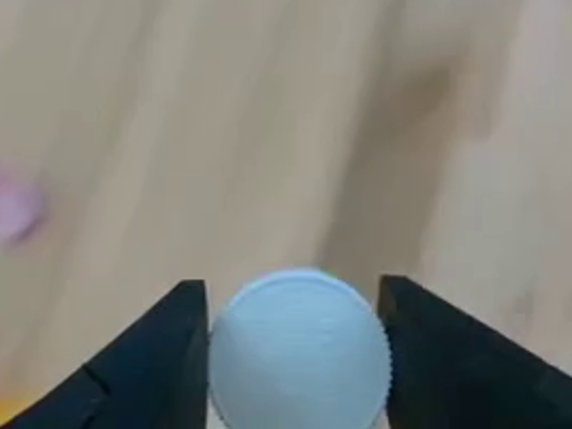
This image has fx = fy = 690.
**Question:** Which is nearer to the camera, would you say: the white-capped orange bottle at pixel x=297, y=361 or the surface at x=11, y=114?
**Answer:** The nearer one is the white-capped orange bottle at pixel x=297, y=361.

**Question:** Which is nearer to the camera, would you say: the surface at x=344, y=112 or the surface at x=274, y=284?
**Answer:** The nearer one is the surface at x=274, y=284.

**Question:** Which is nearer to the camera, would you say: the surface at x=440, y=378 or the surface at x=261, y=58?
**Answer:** The nearer one is the surface at x=440, y=378.

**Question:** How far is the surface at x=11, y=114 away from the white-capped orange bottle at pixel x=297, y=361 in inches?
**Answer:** About 9.2 in apart.

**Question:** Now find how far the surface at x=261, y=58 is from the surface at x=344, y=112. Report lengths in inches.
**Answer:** They're about 1.6 in apart.

